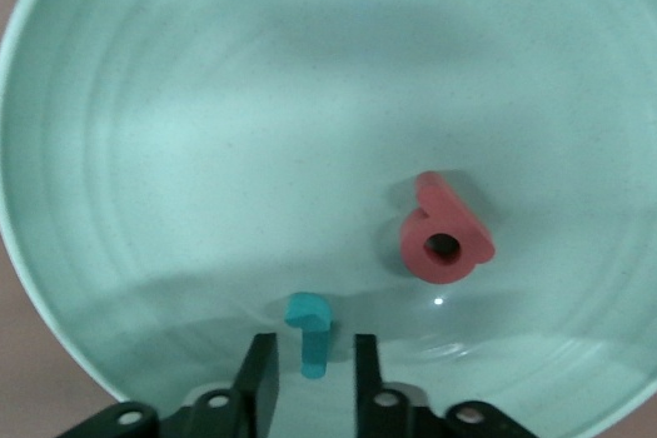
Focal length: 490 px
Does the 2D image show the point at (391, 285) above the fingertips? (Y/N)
Y.
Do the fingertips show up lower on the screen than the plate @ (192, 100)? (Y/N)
Y.
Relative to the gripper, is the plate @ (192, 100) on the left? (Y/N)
Y.
